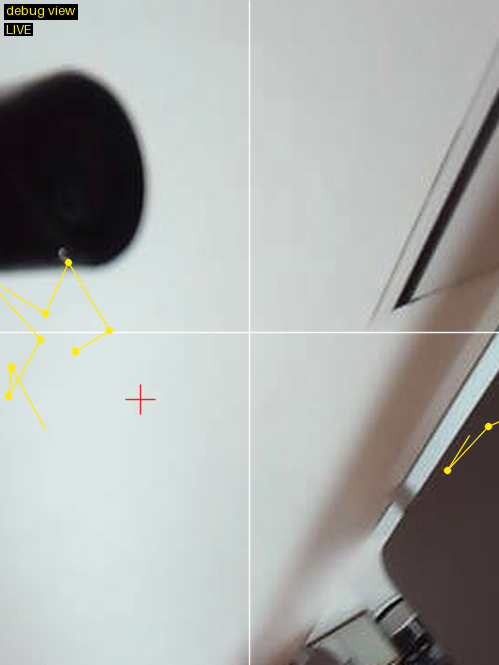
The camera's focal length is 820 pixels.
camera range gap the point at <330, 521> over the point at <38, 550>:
29 cm
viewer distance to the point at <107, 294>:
33 cm
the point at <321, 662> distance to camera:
105 cm
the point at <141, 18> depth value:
25 cm
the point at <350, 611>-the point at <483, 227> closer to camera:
the point at <483, 227>
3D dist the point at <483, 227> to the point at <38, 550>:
32 cm
